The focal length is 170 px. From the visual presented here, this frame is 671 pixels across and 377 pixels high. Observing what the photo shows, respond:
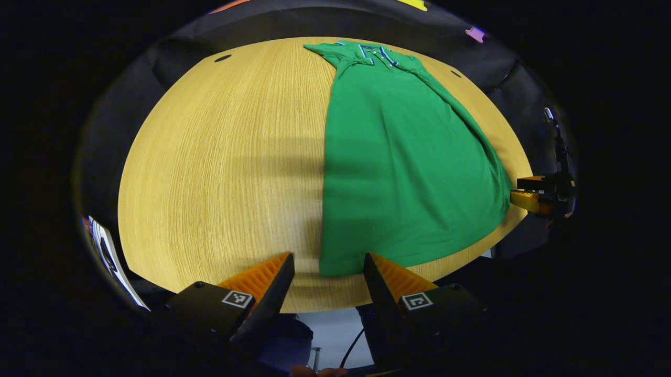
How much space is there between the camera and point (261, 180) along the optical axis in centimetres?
14.5

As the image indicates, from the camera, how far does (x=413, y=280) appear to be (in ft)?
0.297

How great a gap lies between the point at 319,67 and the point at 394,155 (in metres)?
0.227

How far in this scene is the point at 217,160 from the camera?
145 millimetres

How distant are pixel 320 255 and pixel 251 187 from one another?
93 mm

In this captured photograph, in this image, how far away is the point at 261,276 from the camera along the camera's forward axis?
0.321 ft

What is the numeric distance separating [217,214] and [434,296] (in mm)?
183

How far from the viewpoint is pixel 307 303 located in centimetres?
12.0

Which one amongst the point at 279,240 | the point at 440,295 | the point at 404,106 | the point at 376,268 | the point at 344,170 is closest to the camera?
the point at 440,295

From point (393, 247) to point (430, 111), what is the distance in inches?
9.09

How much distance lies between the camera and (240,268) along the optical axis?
120 millimetres

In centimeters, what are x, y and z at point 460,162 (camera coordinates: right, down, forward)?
(17.3, -4.4, 17.7)

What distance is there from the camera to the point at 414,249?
142 mm

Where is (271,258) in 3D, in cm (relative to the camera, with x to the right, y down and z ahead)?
(-5.4, 6.6, 12.8)

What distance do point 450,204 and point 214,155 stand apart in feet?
0.887

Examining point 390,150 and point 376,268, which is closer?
point 376,268

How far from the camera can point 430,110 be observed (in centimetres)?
20.3

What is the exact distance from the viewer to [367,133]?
0.563 feet

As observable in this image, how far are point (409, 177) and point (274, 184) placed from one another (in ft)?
0.436

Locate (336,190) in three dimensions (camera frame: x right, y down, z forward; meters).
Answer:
(0.003, 0.000, 0.150)

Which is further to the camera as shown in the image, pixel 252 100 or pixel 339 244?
pixel 252 100

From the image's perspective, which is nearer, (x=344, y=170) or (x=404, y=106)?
(x=344, y=170)

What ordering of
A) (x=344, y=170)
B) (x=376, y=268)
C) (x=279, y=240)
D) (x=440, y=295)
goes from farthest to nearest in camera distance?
(x=344, y=170) → (x=279, y=240) → (x=376, y=268) → (x=440, y=295)
